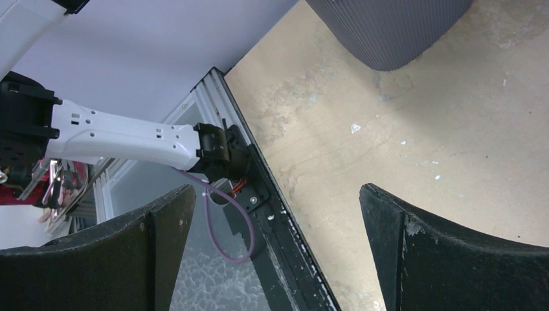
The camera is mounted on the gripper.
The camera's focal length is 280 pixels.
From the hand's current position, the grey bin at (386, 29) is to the right.
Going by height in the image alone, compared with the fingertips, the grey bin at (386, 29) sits higher.
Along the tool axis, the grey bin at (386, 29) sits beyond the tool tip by 0.28 m.
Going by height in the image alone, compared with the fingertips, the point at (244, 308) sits lower.
